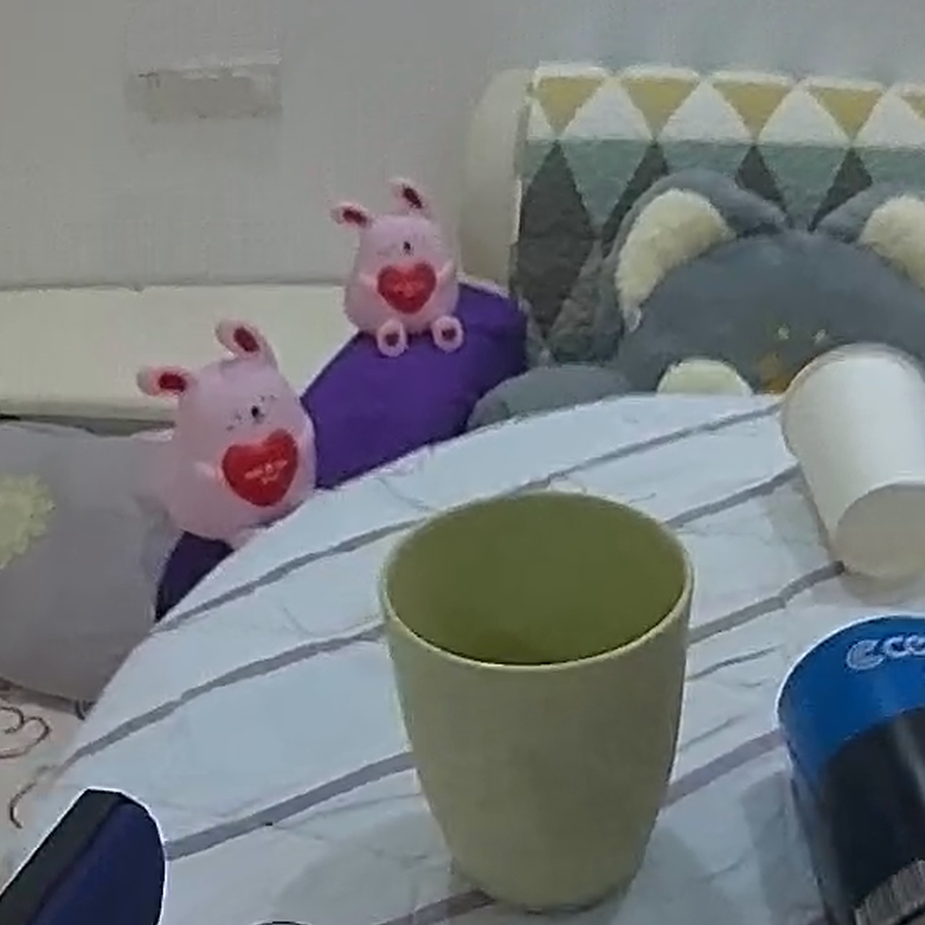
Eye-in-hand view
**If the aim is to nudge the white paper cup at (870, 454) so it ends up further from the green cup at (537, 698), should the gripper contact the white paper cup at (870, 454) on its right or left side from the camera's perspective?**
left

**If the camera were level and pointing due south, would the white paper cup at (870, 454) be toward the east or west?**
west

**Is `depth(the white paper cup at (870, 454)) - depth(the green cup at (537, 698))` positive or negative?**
positive

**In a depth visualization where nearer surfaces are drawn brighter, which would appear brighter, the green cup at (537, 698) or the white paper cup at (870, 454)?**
the green cup

